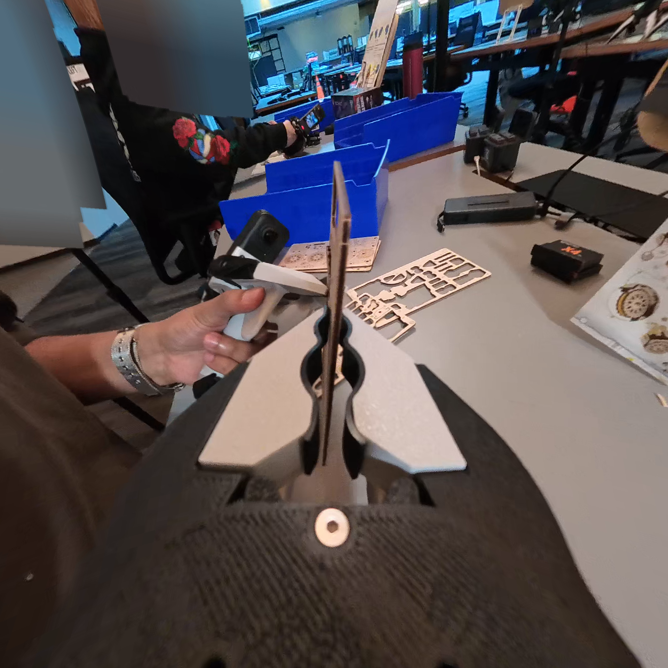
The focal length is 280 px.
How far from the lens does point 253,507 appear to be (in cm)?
5.2

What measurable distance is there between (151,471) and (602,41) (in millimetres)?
2422

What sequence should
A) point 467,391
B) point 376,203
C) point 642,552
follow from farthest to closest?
point 376,203 > point 467,391 > point 642,552

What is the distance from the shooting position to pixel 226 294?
219mm

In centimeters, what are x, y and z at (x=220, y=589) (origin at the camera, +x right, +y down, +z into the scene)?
(-1.7, 3.9, 4.3)

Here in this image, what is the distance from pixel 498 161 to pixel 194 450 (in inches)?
28.09

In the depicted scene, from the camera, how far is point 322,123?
4.272 ft

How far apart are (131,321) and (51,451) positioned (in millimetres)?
2141

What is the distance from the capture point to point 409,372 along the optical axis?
9.1cm

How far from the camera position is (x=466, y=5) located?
4.414 metres

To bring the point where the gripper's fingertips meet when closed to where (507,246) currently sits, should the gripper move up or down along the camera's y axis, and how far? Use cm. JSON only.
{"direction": "up", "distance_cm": 10.8}

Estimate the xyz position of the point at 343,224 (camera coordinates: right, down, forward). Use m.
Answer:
(0.003, -0.034, 0.088)

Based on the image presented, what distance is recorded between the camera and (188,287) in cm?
207.3

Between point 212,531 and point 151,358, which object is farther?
point 151,358

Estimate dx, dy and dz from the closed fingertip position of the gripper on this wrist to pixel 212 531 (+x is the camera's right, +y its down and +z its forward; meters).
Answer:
(-0.021, 0.049, -0.103)

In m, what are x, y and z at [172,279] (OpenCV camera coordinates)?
(-0.671, -0.226, 1.162)

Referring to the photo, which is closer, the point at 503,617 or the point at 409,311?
the point at 503,617

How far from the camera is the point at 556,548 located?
51 mm

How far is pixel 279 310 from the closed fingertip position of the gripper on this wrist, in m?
0.129

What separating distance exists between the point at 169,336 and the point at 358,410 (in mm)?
232

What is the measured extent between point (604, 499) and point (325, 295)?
0.224m

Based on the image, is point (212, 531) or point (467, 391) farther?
point (467, 391)

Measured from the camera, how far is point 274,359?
96 millimetres

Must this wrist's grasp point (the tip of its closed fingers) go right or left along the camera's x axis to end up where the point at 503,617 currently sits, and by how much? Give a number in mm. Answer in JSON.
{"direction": "right", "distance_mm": 24}

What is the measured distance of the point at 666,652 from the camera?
133 millimetres

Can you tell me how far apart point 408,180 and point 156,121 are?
0.747m

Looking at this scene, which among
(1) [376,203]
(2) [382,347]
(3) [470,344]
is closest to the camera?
(2) [382,347]
